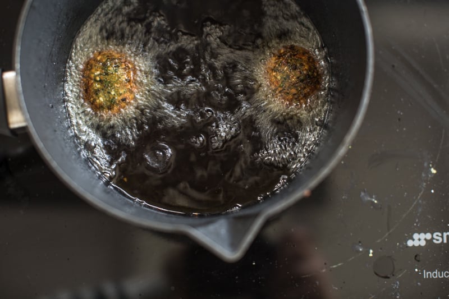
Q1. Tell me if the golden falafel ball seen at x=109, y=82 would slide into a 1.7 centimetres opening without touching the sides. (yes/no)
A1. no

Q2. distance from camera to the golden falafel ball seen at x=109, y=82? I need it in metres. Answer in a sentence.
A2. The golden falafel ball seen at x=109, y=82 has a depth from the camera of 0.402 metres.

